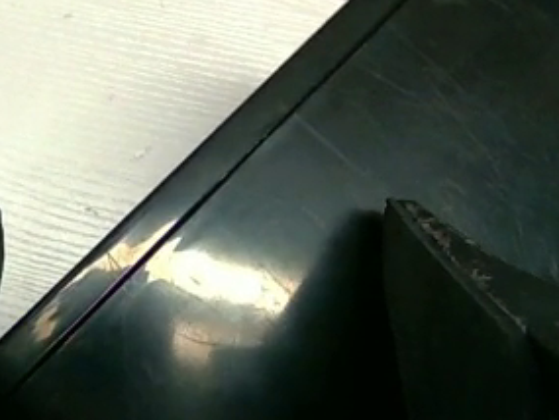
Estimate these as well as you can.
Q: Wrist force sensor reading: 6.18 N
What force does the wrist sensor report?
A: 6.18 N
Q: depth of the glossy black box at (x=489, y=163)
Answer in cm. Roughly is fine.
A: 16 centimeters
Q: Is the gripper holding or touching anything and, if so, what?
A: No object is visibly held by the gripper, and it is unclear whether it is touching the dark, glossy surface.
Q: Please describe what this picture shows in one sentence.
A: The picture is a close-up of a dark, shiny, scratched surface with a narrow groove running along its edge, beside a pale, finely lined surface, with a dark, worn gripper part at the lower right.
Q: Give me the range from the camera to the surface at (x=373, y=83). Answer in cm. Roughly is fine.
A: 16 centimeters
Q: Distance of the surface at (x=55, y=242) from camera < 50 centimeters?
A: Yes
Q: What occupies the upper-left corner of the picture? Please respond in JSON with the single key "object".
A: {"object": "pale surface with fine lines"}
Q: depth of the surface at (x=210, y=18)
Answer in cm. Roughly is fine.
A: 35 centimeters
